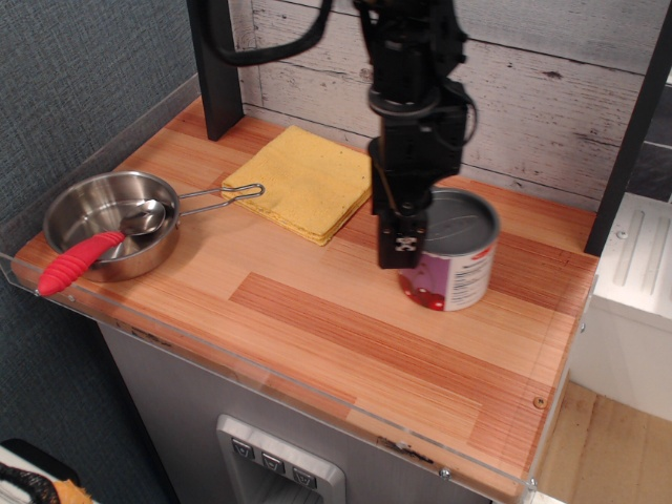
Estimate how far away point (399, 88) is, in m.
0.343
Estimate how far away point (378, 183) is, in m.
0.439
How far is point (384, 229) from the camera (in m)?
0.374
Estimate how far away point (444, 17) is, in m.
0.312
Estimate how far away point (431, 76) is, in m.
0.341
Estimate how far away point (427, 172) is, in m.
0.378
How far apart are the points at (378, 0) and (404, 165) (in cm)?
11.8
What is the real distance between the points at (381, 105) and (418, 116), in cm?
2.1
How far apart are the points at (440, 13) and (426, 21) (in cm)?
0.7
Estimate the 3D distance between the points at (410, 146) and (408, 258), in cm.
7.6
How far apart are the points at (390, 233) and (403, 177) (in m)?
0.034
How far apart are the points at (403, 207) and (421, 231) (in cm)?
2.6
